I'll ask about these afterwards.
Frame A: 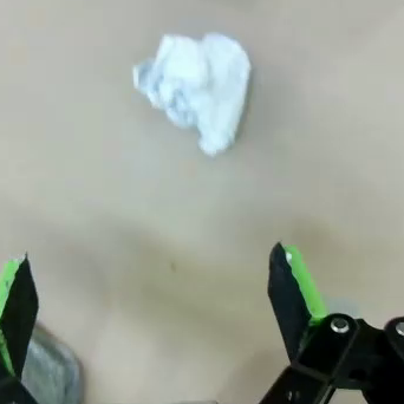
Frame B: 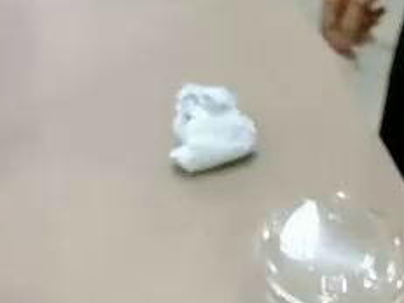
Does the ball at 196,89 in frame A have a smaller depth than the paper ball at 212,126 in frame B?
yes
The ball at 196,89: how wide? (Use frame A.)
5.3 cm
